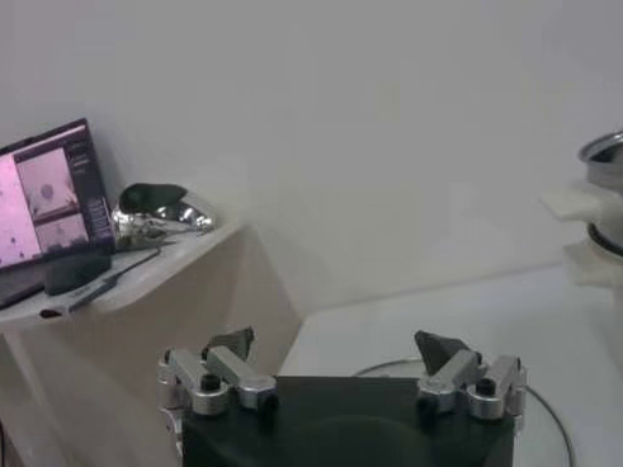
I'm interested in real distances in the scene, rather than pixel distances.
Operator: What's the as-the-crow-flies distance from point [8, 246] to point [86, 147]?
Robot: Around 298 mm, point to point.
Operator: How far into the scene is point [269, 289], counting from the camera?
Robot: Somewhere near 816 mm.
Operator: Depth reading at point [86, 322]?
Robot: Depth: 948 mm.
